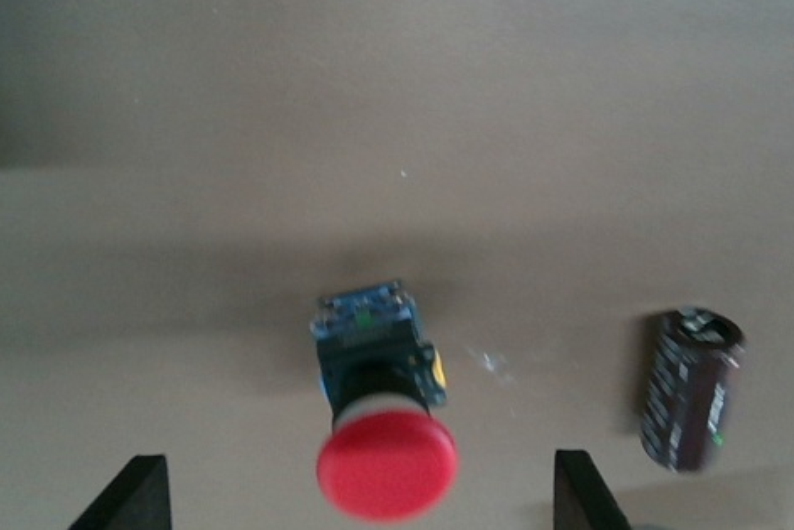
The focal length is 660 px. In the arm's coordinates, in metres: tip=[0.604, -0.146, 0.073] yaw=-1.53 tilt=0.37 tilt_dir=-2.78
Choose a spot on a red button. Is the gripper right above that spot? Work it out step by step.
Red button: at (388, 465)
Going straight down, the gripper lands at: (361, 421)
Error right in the image ≈ 0.007 m
Error up in the image ≈ -0.007 m
Image right, in the arm's axes = (cos(yaw), sin(yaw)) = (cos(-1.53), sin(-1.53)) = (0.041, -0.999)
Image up, in the arm's axes = (-sin(yaw), cos(yaw)) = (0.999, 0.041)
Move = error right * image right + error up * image up = 0.007 * (0.041, -0.999) + (-0.007) * (0.999, 0.041) = (-0.007, -0.007) m
Target = tip + move = (0.604, -0.146) + (-0.007, -0.007) = (0.597, -0.153) m
Length of the move = sqrt((-0.007)^2 + (-0.007)^2) = 0.010 m
Lined up (within 0.02 m)? 0.010 < 0.02, so yes
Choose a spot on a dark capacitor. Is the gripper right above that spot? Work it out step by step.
Dark capacitor: at (698, 343)
Going straight down, the gripper lands at: (361, 421)
Error right in the image ≈ 0.128 m
Error up in the image ≈ -0.020 m (measured in the arm's xy plane; from this camera angle, the point appears above the landing spot)
Image right, in the arm's axes = (cos(yaw), sin(yaw)) = (cos(-1.53), sin(-1.53)) = (0.041, -0.999)
Image up, in the arm's axes = (-sin(yaw), cos(yaw)) = (0.999, 0.041)
Move = error right * image right + error up * image up = 0.128 * (0.041, -0.999) + (-0.020) * (0.999, 0.041) = (-0.015, -0.129) m
Target = tip + move = (0.604, -0.146) + (-0.015, -0.129) = (0.589, -0.275) m
Length of the move = sqrt((-0.015)^2 + (-0.129)^2) = 0.130 m
Lined up (within 0.02 m)? 0.130 >= 0.02, so no
